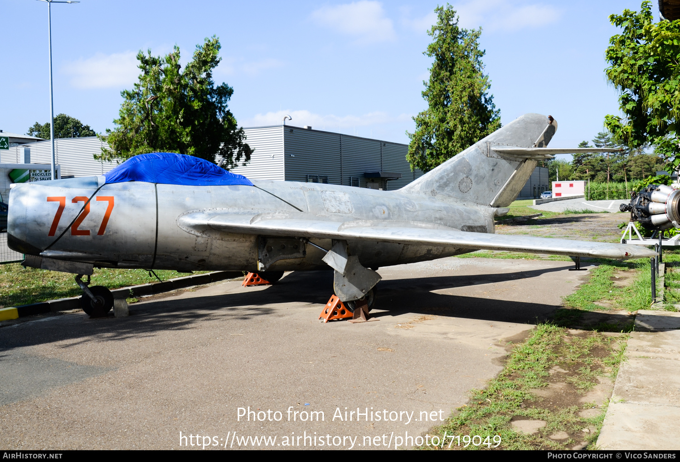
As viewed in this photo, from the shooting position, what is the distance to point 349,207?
1009 cm

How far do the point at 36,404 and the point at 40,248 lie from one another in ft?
13.1

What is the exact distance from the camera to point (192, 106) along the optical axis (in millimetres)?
19172

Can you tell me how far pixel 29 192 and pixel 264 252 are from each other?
4.17m

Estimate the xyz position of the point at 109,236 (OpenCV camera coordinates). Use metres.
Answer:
(-4.03, 0.10, 8.26)

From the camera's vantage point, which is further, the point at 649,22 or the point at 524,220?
the point at 524,220

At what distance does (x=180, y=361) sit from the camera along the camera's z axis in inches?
249

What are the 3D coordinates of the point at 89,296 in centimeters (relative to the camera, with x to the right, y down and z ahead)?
(-471, 123, 885)

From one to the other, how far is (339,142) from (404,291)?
100 feet

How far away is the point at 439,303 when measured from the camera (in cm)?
1005

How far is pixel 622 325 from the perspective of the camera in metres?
7.83

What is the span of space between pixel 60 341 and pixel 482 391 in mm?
6255

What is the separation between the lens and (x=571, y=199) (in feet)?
218

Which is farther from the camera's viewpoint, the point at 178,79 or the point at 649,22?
the point at 178,79

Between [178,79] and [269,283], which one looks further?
[178,79]

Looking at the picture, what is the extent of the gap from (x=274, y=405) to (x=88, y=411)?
188 centimetres

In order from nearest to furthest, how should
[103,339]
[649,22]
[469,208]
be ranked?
[103,339] < [469,208] < [649,22]

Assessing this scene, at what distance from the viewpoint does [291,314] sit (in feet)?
30.1

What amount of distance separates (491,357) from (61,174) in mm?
49379

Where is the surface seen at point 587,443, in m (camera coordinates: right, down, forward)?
(2.12, 1.82, 4.03)

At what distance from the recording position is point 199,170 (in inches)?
369

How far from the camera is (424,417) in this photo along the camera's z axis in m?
4.62

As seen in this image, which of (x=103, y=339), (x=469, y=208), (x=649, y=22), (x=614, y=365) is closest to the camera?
(x=614, y=365)
